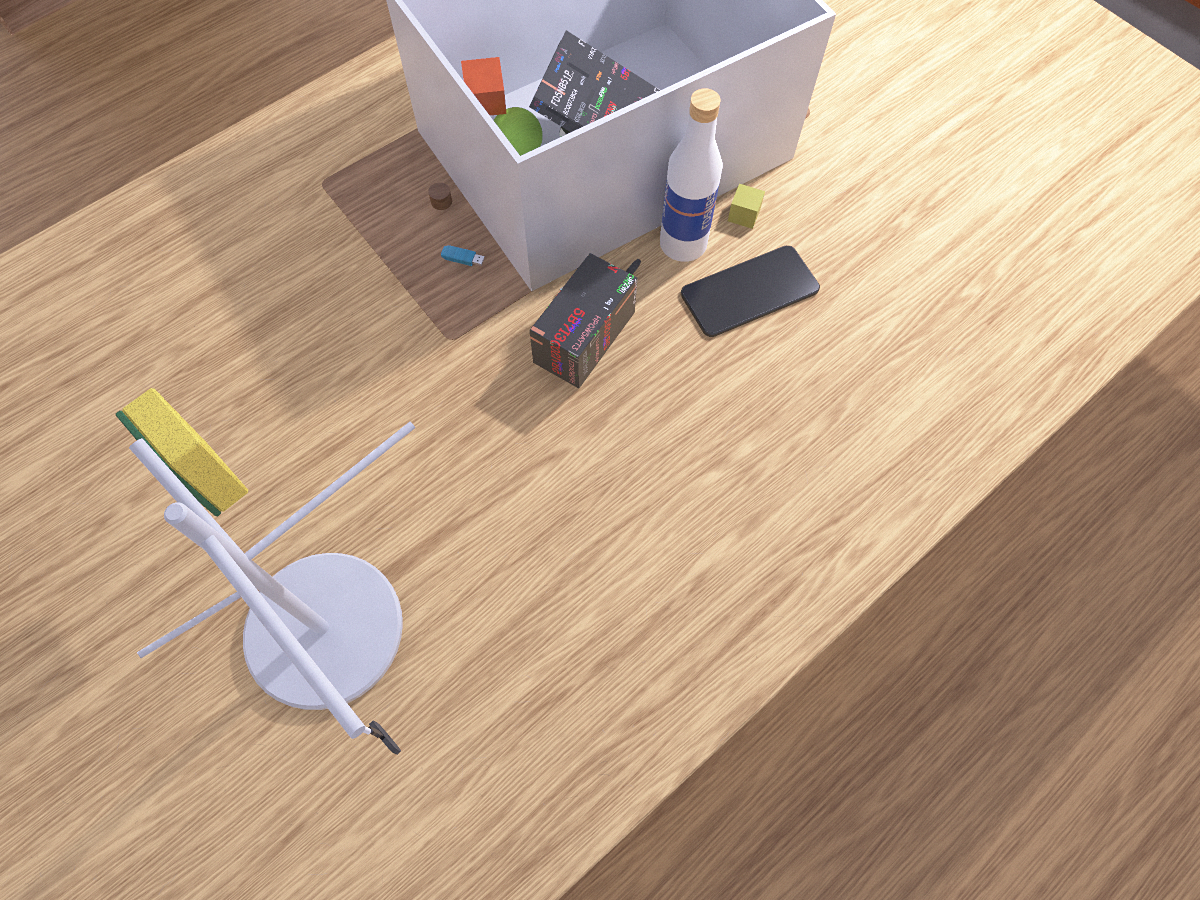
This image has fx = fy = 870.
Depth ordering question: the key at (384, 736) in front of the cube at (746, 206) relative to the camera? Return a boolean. true
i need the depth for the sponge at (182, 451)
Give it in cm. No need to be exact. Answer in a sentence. The sponge at (182, 451) appears at a camera distance of 71 cm.
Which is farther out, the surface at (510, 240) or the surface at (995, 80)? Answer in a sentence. Of the surface at (510, 240) and the surface at (995, 80), the more distant from the viewpoint is the surface at (995, 80).
